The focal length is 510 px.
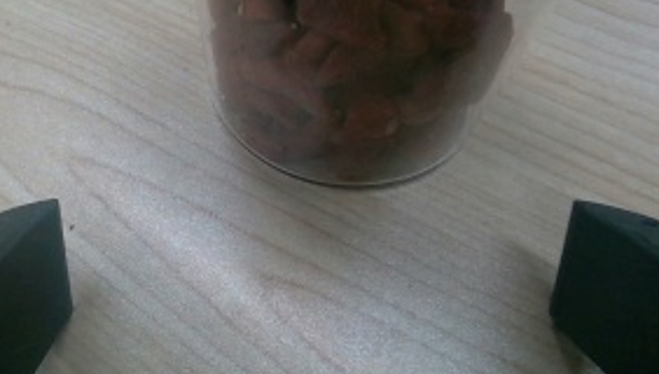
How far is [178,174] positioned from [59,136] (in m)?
0.02

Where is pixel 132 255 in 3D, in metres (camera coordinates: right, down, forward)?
(-0.032, 0.011, 0.080)

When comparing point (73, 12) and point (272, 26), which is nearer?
point (272, 26)

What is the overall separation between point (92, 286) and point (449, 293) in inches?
2.25

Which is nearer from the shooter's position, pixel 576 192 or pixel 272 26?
pixel 272 26

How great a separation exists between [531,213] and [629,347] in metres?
0.03

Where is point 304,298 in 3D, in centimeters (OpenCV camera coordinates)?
(-0.4, 1.8, 8.1)

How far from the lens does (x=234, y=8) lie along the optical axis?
0.197ft

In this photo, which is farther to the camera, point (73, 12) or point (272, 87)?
point (73, 12)

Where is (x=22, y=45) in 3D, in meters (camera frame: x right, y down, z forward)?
(-0.063, -0.029, 0.097)

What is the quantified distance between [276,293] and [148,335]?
2.1 cm

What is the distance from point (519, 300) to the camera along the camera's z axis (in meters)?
0.09

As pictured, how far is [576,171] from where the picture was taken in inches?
3.99

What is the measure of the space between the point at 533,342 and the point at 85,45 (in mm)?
99

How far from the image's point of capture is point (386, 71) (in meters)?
0.07

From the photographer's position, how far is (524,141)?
0.10m

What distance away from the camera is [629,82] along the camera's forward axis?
0.12 m

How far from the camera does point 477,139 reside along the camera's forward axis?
101 millimetres

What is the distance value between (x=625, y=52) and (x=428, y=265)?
0.236 ft

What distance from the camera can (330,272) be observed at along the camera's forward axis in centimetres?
8.3

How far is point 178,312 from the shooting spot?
7.7cm
